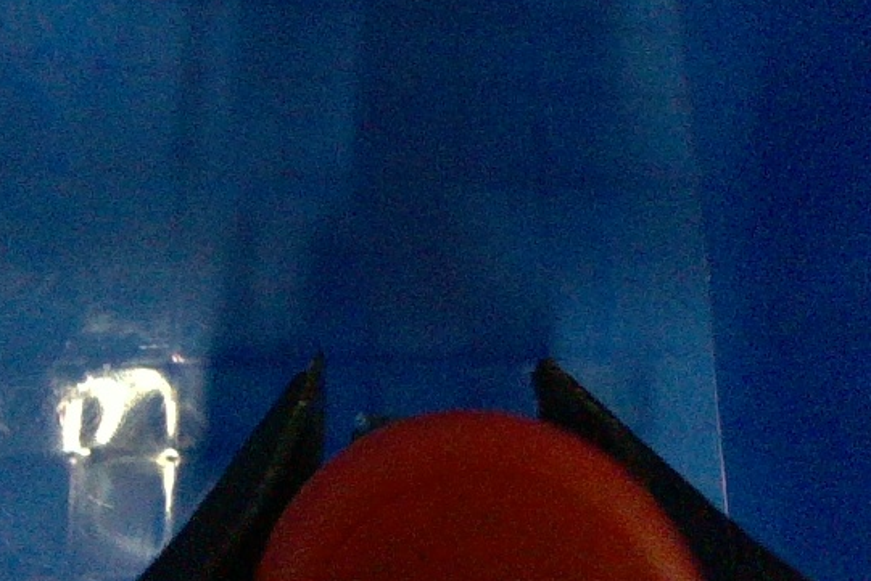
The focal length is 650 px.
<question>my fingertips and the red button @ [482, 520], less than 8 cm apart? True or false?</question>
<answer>true</answer>
